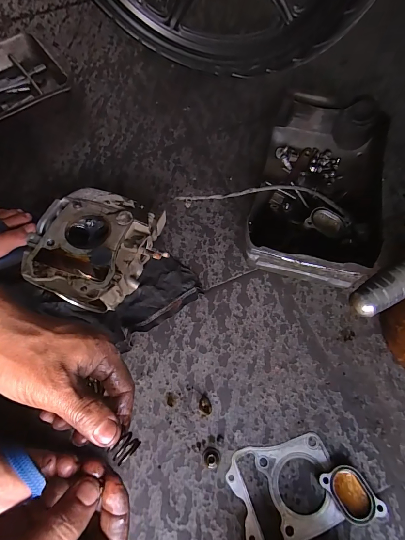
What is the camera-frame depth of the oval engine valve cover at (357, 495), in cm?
34.3
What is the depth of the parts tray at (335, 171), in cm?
48.8
